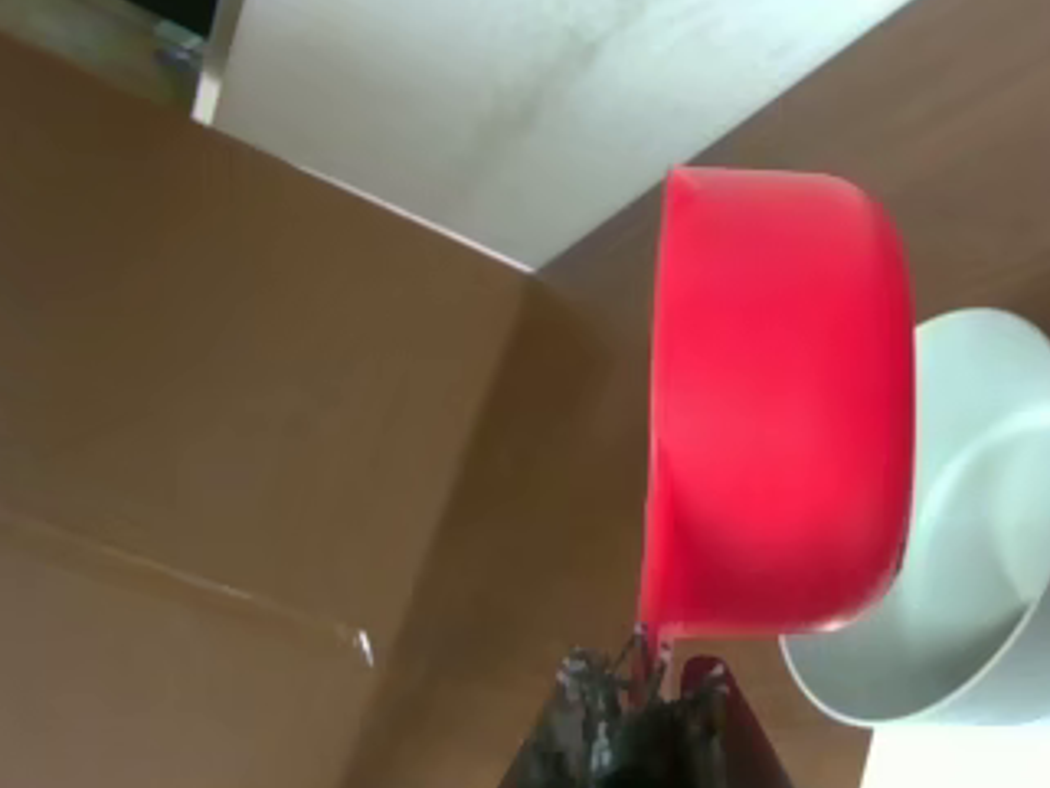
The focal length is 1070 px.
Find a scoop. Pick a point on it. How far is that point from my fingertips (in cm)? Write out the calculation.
Where the fingertips would meet: at (662, 709), depth ≈ 9.5 cm
Scoop: at (780, 495), depth ≈ 9.3 cm
Forward = object depth − fingertip depth = 9.3 − 9.5 = -0.2 cm
Right of the fingertips ≈ 1.0 cm
Down from the fingertips ≈ -1.9 cm
Total distance = √(forward² + right² + down²) = √((-0.2)² + 1.0² + (-1.9)²) = 2.2 cm
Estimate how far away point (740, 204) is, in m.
0.107
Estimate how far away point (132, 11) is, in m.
1.091
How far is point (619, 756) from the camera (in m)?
0.074
